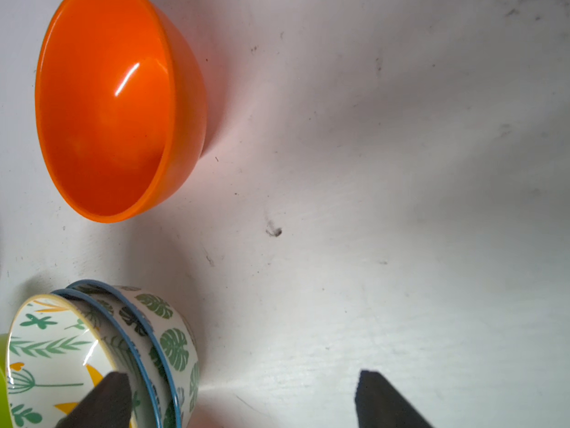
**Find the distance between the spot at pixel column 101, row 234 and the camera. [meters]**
0.240 m.

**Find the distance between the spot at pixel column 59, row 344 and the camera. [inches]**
7.3 in.

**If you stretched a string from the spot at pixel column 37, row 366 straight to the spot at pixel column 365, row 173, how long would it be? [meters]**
0.227 m.

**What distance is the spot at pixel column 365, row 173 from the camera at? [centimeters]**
15.7 cm.

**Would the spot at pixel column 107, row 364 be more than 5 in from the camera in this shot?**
Yes.

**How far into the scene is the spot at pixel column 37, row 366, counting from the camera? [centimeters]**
17.7 cm.

